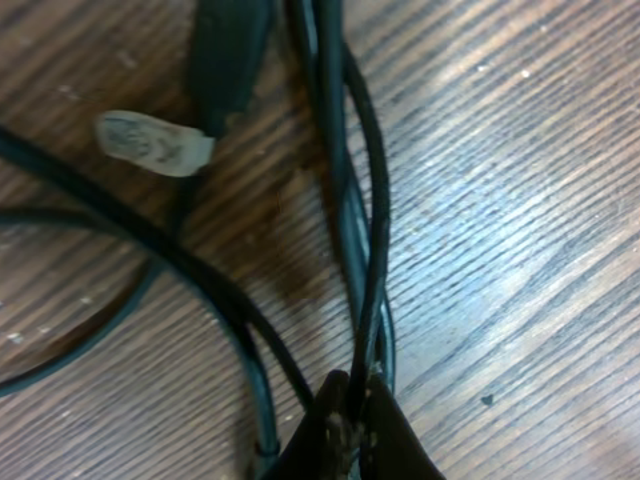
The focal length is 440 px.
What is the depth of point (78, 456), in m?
0.124
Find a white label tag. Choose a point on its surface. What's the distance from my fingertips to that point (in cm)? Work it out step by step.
Where the fingertips would meet: pixel (358, 394), depth ≈ 9.5 cm
White label tag: pixel (167, 147), depth ≈ 8.7 cm
Ahead = object depth − fingertip depth = 8.7 − 9.5 = -0.8 cm
Right of the fingertips ≈ -3.8 cm
Down from the fingertips ≈ -5.3 cm
Straight-line distance = √(ahead² + right² + down²) = √((-0.8)² + (-3.8)² + (-5.3)²) = 6.6 cm
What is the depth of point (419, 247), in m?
0.109
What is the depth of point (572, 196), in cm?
10.9
